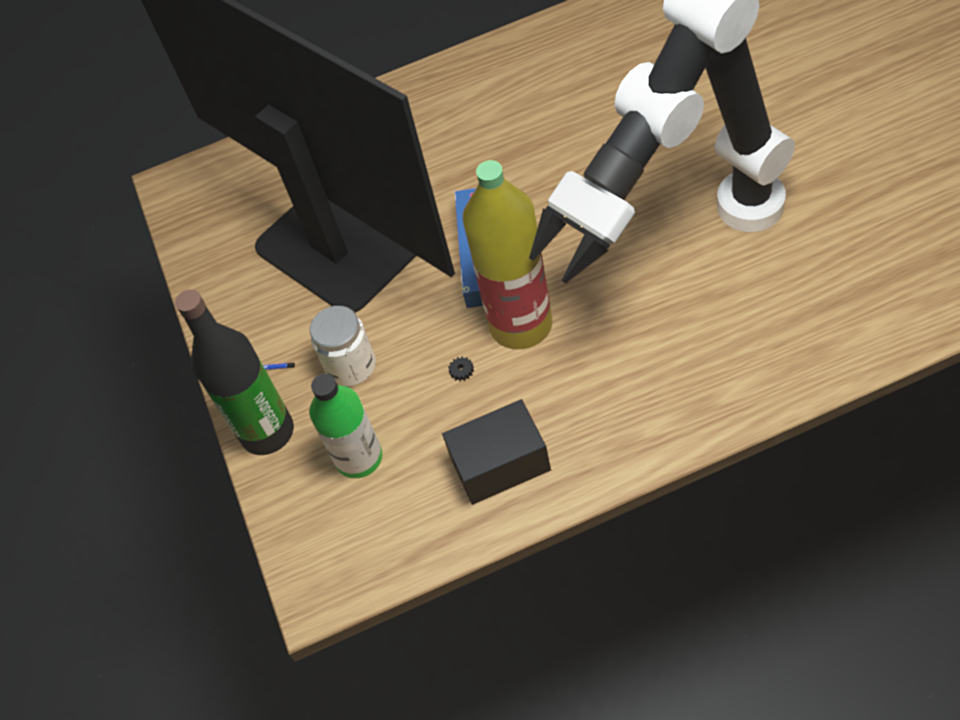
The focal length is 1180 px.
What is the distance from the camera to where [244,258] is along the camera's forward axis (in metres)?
1.754

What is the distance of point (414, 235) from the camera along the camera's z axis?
4.927ft

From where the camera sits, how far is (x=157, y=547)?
2.360 m

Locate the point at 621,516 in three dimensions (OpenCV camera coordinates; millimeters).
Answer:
(270, 298, 2249)

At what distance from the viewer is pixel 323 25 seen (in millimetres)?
3141

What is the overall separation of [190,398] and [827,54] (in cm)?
147.8

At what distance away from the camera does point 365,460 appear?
4.904ft

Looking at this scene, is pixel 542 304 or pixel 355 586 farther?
pixel 542 304

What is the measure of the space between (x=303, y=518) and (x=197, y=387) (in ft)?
3.717

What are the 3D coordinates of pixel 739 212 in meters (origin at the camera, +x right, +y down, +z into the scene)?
(0.356, -0.203, 1.622)

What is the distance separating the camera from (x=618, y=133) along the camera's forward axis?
1373 mm

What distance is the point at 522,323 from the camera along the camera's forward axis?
60.79 inches

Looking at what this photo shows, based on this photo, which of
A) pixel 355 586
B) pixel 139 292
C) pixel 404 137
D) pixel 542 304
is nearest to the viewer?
pixel 404 137

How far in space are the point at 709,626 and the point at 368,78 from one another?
1.256m

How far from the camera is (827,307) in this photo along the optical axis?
156.0cm

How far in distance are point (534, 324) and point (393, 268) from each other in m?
0.251

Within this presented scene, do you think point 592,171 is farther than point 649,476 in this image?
No
